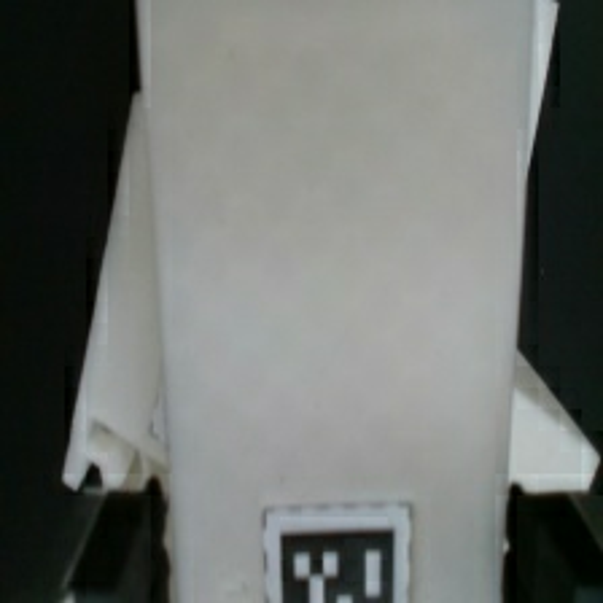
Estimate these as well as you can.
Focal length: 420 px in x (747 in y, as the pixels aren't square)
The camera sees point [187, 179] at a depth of 6.5 cm.
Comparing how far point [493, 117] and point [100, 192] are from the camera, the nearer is point [493, 117].
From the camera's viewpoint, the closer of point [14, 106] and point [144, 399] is point [144, 399].
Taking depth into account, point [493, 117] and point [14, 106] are 24.5 cm apart.
